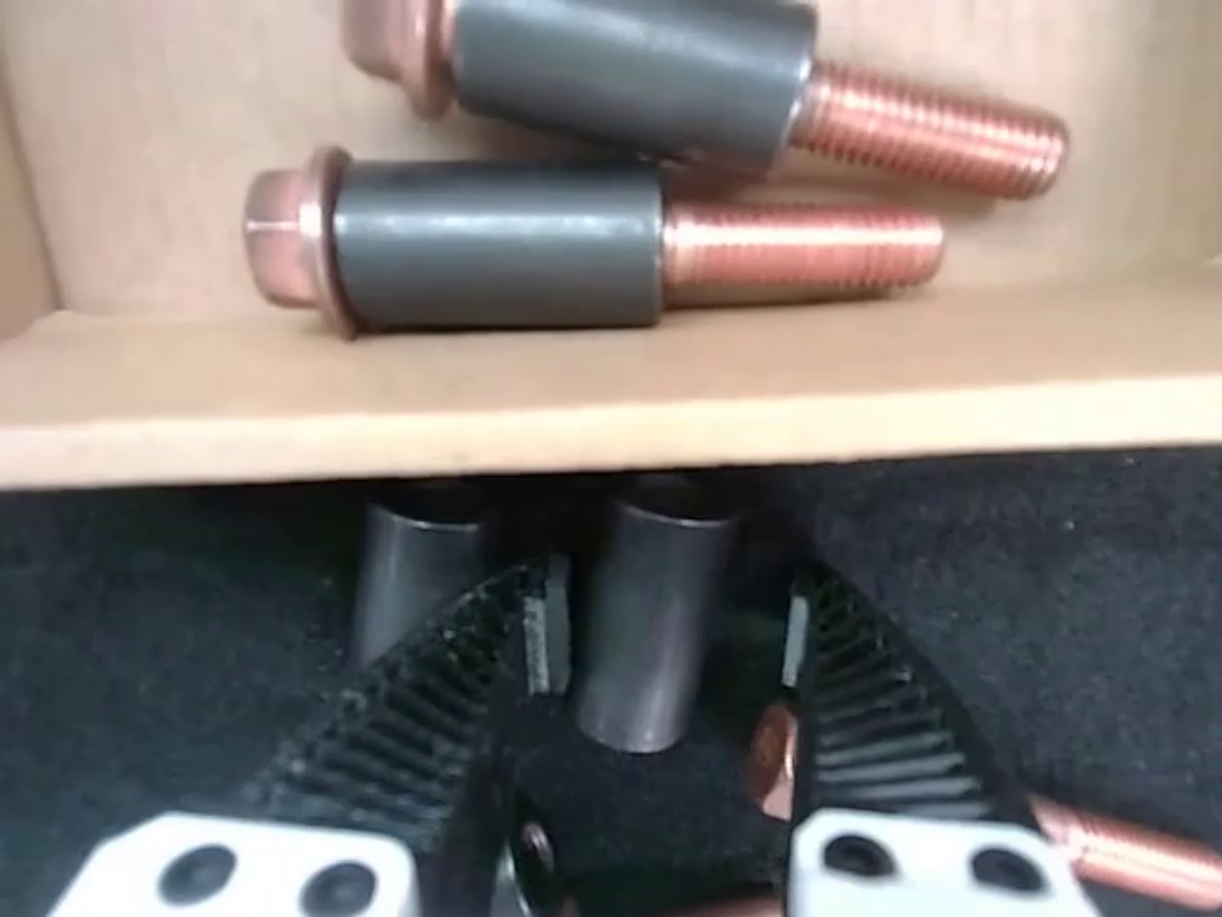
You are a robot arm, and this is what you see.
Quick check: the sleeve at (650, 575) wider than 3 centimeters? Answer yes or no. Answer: no
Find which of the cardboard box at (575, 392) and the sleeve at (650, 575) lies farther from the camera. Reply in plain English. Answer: Of the cardboard box at (575, 392) and the sleeve at (650, 575), the one farther from the camera is the sleeve.
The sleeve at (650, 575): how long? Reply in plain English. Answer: The object referred to as the sleeve at (650, 575) is roughly 4.0 centimeters long.
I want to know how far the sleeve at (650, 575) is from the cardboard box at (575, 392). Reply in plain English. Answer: As the crow flies, the sleeve at (650, 575) to the cardboard box at (575, 392) is 4.2 centimeters.
